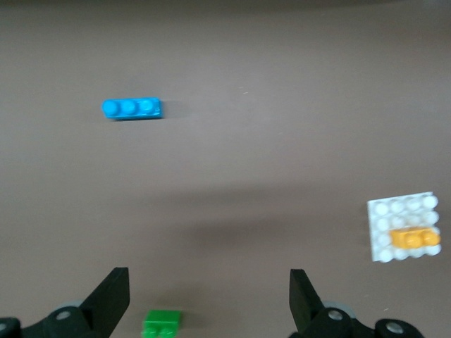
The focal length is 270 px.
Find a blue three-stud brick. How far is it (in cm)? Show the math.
Pixel: (139, 108)
Edge pixels: (102, 110), (161, 107)
Span in the image = √((161 − 102)² + (110 − 107)²) = 59 px
Physical span ≈ 10.0 cm
Distance = focal length × physical span / span in the image = 270 × 10.0 / 59 = 45.8 cm
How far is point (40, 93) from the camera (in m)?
0.511
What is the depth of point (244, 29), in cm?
50.7
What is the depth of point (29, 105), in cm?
51.3
